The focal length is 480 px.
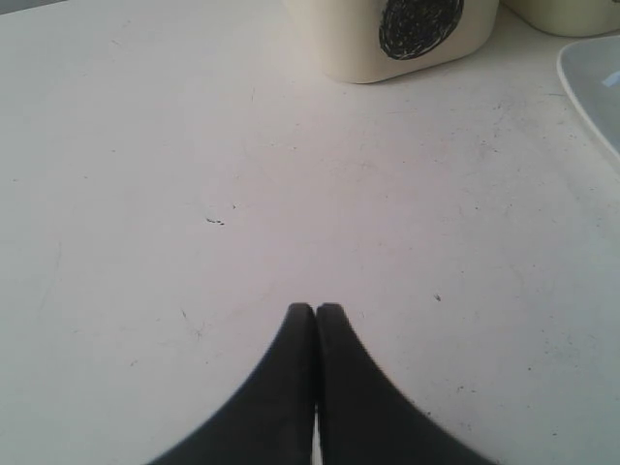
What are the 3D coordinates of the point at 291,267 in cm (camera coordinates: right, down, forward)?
(-1.0, 3.3, 27.8)

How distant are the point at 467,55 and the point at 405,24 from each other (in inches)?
3.36

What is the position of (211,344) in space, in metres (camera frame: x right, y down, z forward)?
(-0.051, 0.070, 0.249)

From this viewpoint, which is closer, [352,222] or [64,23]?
[352,222]

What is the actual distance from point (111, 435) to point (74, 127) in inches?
11.06

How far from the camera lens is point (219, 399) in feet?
0.75

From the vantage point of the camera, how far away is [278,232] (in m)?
0.30

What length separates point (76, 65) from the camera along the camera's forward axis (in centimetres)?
48.8

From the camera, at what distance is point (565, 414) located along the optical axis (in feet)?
0.67

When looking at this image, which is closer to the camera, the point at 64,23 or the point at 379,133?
the point at 379,133

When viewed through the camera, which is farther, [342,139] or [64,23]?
[64,23]

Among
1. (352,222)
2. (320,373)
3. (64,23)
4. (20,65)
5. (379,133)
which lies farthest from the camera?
(64,23)

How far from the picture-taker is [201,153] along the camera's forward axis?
0.36 meters

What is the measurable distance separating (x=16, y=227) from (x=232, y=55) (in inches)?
9.54

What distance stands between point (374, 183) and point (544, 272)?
4.52 inches

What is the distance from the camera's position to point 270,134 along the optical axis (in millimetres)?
370

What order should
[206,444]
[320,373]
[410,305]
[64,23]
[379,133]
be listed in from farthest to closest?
[64,23], [379,133], [410,305], [320,373], [206,444]

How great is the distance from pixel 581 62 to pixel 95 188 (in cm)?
36.5

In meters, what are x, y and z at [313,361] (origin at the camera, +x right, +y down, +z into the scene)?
(0.001, 0.028, 0.090)

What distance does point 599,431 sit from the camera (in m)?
0.20

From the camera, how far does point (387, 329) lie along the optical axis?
242 mm

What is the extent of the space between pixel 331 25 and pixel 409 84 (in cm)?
8.3

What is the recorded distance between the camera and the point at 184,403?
229 mm
